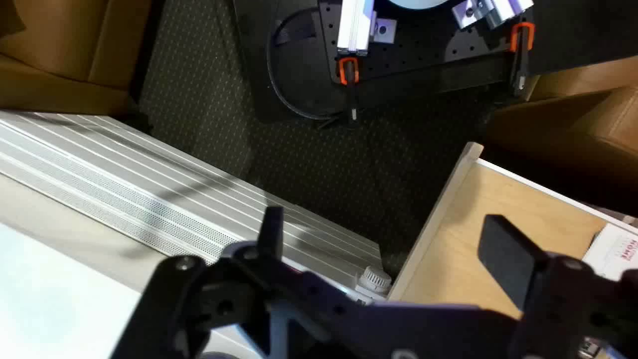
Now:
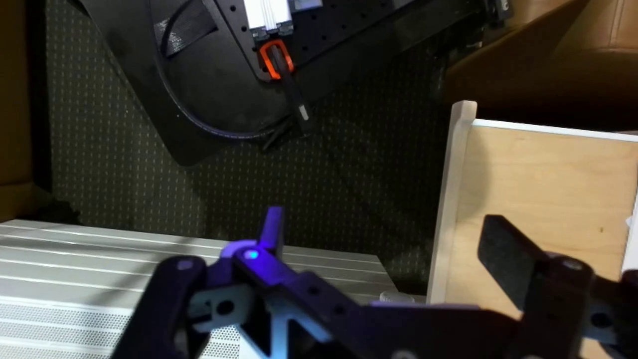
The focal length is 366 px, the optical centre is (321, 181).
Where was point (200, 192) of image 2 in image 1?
[252, 143]
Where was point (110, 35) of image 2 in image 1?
[243, 17]
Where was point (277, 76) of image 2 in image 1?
[345, 82]
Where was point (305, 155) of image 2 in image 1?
[348, 142]
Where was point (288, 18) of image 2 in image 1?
[366, 45]
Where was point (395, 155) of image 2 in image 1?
[426, 167]
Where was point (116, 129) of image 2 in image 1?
[203, 69]
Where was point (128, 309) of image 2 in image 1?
[181, 211]
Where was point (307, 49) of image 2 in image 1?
[372, 70]
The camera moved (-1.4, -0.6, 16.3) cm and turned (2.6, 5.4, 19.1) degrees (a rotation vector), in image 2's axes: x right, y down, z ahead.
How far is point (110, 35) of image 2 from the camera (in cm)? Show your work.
Match in image 1: (243, 17)
Lens distortion: small
Without the rotation = (243, 17) rotated by (-2.6, -5.4, -19.1) degrees = (160, 72)
Parallax in x = 160 - 110 = 50 px
Pixels from centre = 160 - 321 = -161 px
Depth = (focal length * move right - pixels from centre * move ahead) / parallax = (366 * (-1.4) - (-161) * 16.3) / 50 = (-512.4 - (-2624.3)) / 50 = 2111.9 / 50 = 42.2 cm
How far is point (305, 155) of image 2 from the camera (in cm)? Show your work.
Match in image 1: (348, 142)
Lens distortion: small
Without the rotation = (348, 142) rotated by (-2.6, -5.4, -19.1) degrees = (303, 158)
Parallax in y = 158 - 155 = 3 px, too small to triangulate
Depth by eye ~ 121.7 cm
